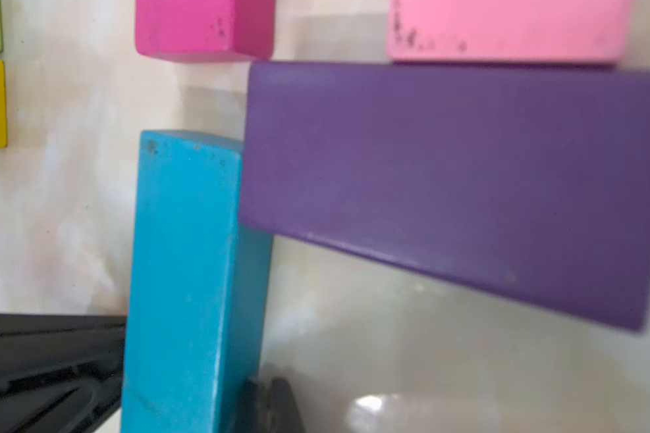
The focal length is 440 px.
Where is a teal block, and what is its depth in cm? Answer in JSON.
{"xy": [202, 262], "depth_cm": 8.7}
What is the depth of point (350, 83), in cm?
7.1
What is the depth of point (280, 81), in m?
0.077
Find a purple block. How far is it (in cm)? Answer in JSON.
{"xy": [483, 177], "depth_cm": 6.1}
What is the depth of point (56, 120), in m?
0.144
